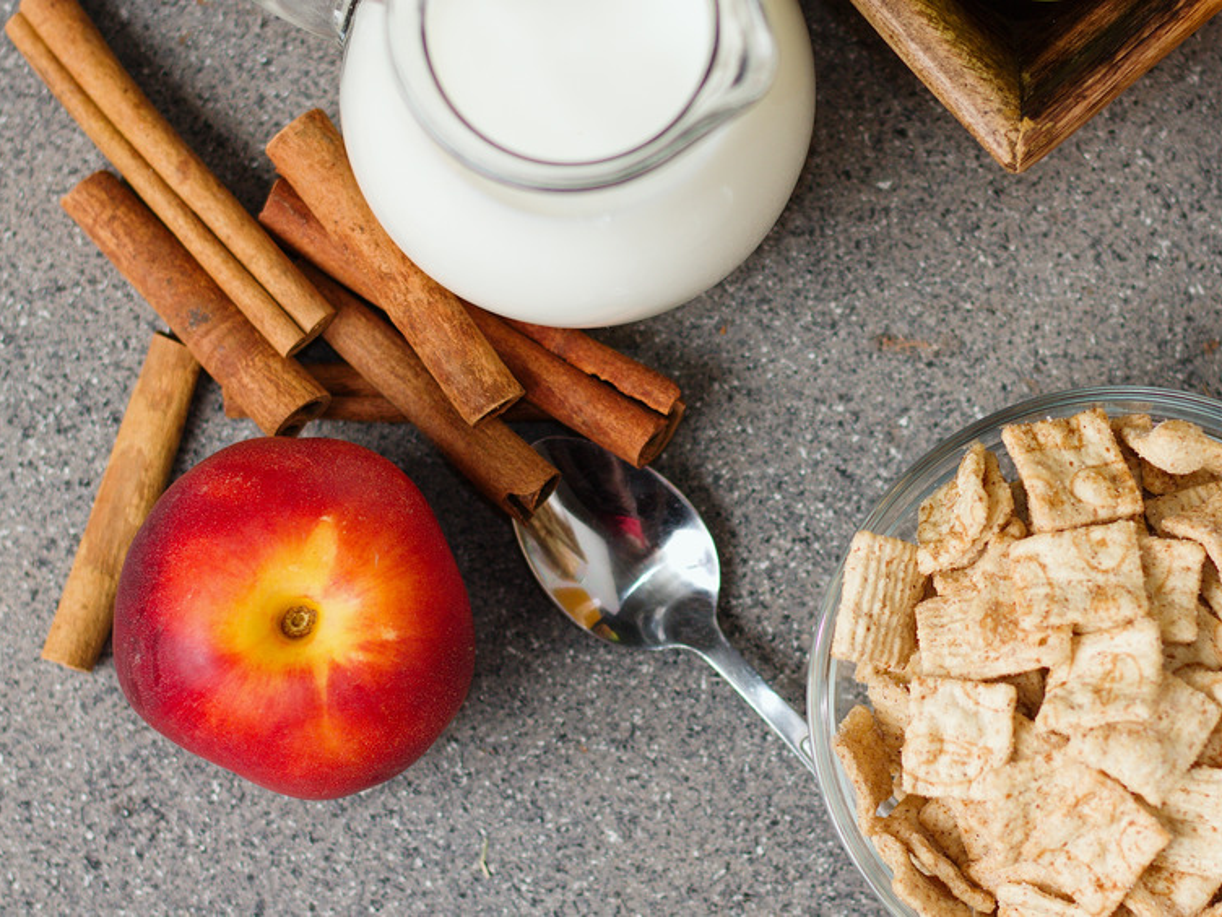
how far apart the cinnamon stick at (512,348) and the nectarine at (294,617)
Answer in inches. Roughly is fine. Around 3 inches.
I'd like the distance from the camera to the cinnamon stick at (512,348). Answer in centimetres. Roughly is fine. Around 35 centimetres.
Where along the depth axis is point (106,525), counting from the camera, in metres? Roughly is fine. Around 0.36 metres.
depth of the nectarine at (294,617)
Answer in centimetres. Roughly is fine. Around 32 centimetres.
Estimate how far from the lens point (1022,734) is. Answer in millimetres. Around 304 millimetres.
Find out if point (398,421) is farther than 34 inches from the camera No.
